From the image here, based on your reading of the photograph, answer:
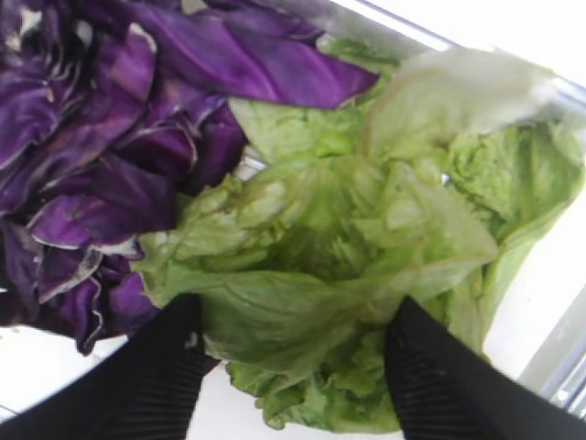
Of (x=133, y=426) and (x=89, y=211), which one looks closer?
(x=133, y=426)

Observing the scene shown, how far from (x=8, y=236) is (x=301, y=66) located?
104mm

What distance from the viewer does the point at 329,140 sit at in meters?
0.124

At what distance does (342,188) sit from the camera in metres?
0.124

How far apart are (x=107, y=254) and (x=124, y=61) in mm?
64

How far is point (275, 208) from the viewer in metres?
0.120

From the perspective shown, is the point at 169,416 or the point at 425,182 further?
the point at 425,182

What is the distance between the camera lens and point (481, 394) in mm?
72

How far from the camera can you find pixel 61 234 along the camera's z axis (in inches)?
5.41

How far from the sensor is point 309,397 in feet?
0.474

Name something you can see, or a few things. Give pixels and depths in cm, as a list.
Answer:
- folded lettuce [339,238]: 13.1 cm

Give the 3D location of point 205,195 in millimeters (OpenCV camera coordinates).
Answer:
(-25, -3, 125)

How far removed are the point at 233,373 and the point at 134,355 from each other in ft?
0.199

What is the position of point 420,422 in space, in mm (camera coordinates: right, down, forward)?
(20, 34, 72)

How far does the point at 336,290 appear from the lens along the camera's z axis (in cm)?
11.2

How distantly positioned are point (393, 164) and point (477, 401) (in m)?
0.055

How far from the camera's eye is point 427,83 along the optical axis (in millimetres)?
89

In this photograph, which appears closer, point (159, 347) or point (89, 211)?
point (159, 347)
